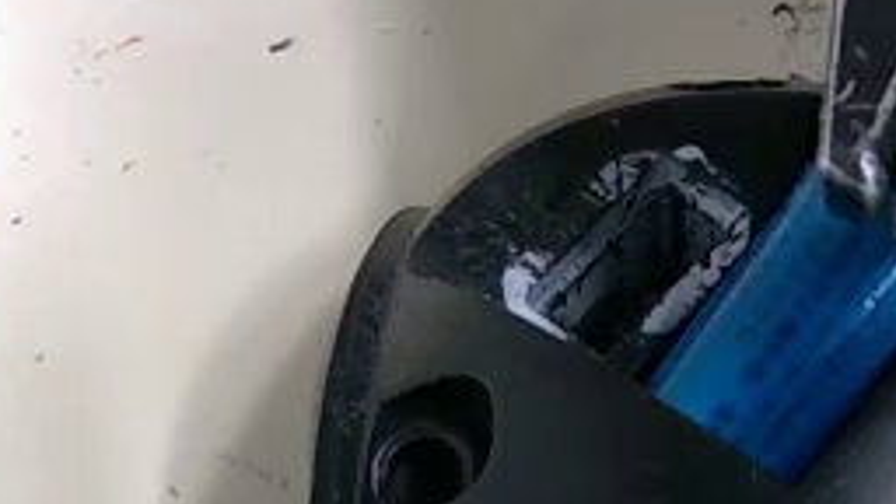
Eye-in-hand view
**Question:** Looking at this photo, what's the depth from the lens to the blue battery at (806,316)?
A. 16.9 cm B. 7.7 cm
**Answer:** B. 7.7 cm

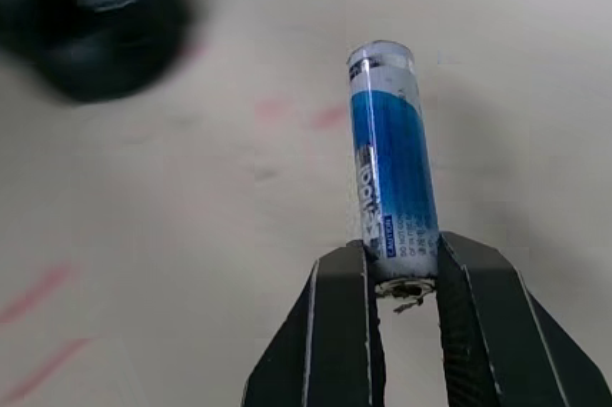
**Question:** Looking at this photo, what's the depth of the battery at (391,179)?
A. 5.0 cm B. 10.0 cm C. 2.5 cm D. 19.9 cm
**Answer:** B. 10.0 cm

